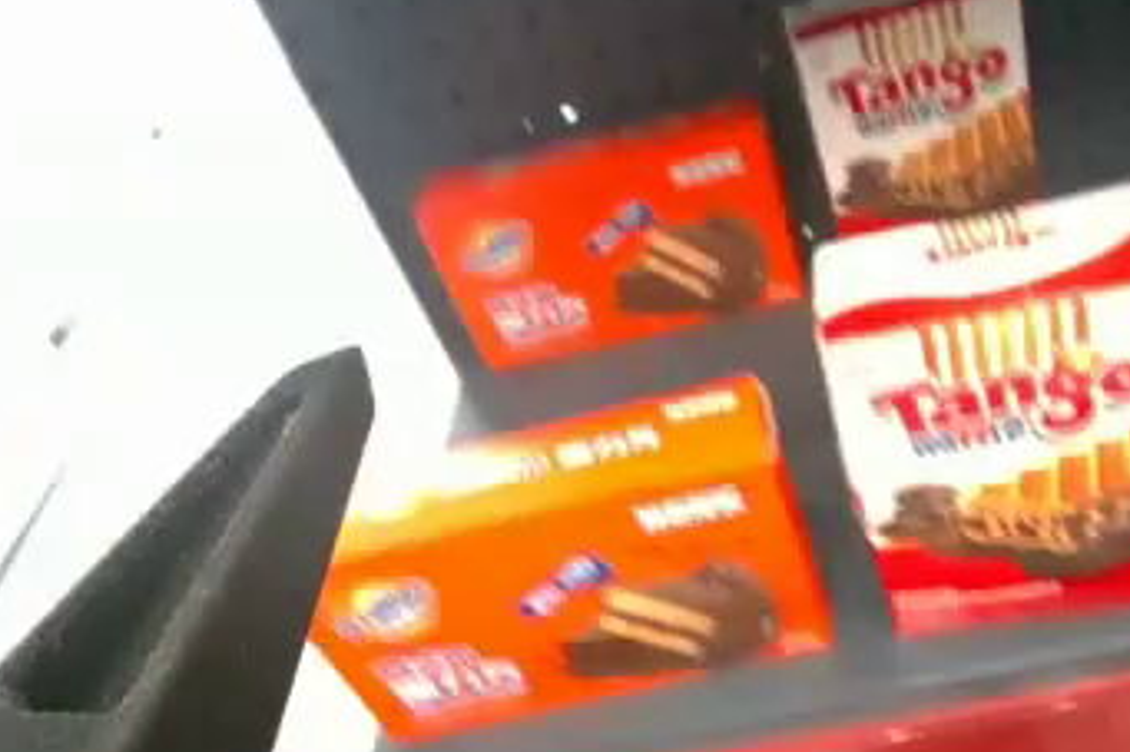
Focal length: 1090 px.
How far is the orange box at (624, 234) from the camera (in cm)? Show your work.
Physical size ≈ 16.2 cm
Endpoints: (444, 279), (779, 197)
Size in the image = √((779 - 444)² + (279 - 197)²) = 345 px
Distance from the camera = focal length × physical size / size in the image = 1090 × 16.2 / 345 = 51.2 cm
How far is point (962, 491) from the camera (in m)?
0.320
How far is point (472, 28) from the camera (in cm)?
47.5
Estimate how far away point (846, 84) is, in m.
0.457
